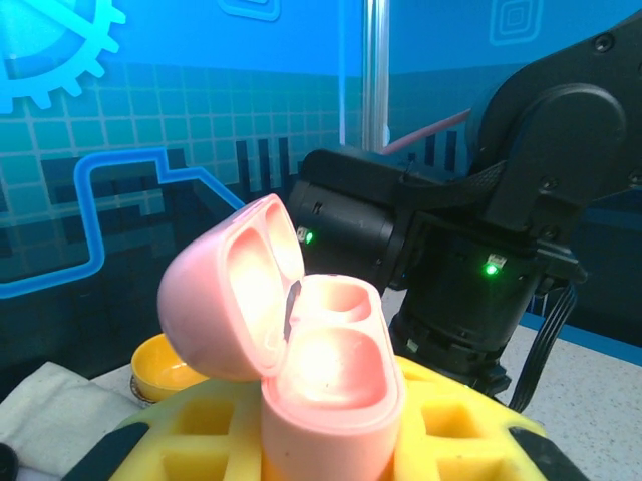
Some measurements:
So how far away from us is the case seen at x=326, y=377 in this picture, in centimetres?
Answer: It's roughly 6.2 cm from the lens.
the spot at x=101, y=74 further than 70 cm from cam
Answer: No.
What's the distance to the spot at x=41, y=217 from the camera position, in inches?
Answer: The spot at x=41, y=217 sits about 17.9 in away.
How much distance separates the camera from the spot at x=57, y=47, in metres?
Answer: I'd estimate 0.436 m.
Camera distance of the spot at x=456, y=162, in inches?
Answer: Maybe 28.3 in.
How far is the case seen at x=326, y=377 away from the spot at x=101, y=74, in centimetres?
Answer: Looks like 53.6 cm.
